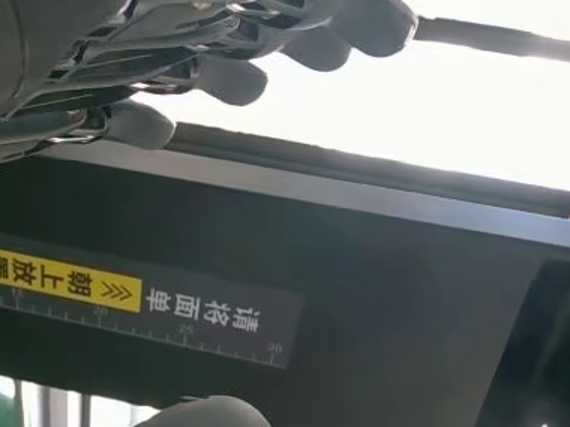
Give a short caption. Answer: Robotic fingers near a dark panel with Chinese signage
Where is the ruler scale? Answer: It is on the dark panel, alongside the printed Chinese text.
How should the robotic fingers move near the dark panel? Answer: Move them slowly and avoid knocking or scraping the panel's surface.
The point at (428, 345) — depth? Tell me briefly. Answer: It's roughly 0.308 m from the lens.
